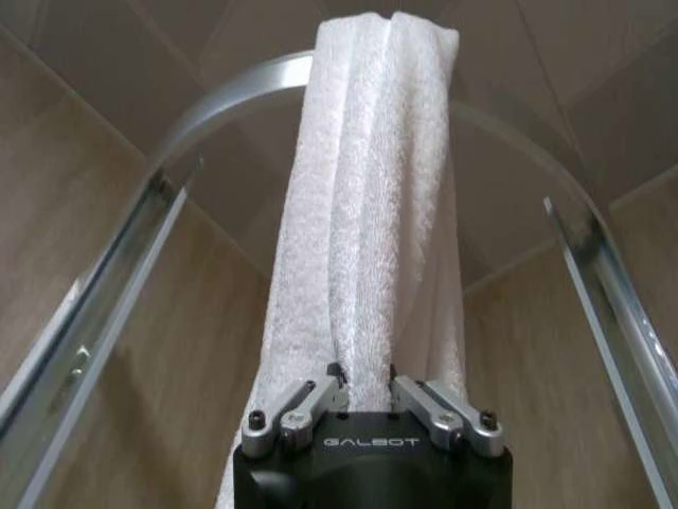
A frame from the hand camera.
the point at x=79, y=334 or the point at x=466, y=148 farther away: the point at x=466, y=148
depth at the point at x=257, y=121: 86.8 cm
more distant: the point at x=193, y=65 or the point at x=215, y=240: the point at x=215, y=240
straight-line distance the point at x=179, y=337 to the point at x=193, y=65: 50.5 cm
